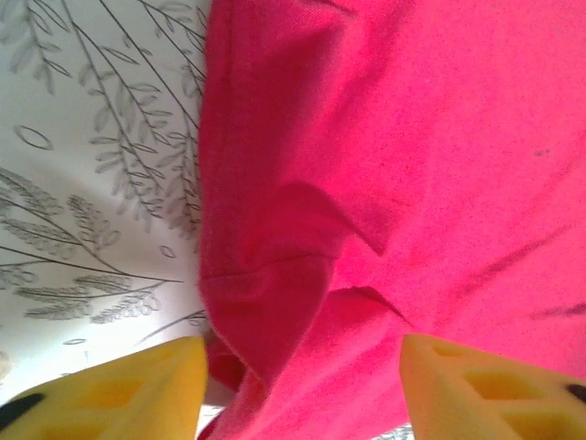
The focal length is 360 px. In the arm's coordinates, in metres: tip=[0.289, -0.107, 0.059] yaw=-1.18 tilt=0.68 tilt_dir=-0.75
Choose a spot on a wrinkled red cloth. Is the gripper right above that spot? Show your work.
Wrinkled red cloth: at (391, 146)
Spot straight below the gripper: (254, 316)
Error right in the image ≈ 0.079 m
Error up in the image ≈ 0.054 m
Image right, in the arm's axes = (cos(yaw), sin(yaw)) = (cos(-1.18), sin(-1.18)) = (0.381, -0.925)
Image up, in the arm's axes = (-sin(yaw), cos(yaw)) = (0.925, 0.381)
Move = error right × image right + error up × image up = 0.079 × (0.381, -0.925) + 0.054 × (0.925, 0.381) = (0.080, -0.053) m
New position = tip + move = (0.289, -0.107) + (0.080, -0.053) = (0.369, -0.160) m
Length of the move = √(0.080² + (-0.053)²) = 0.096 m
Lined up (within 0.02 m)? 0.096 ≥ 0.02, so no
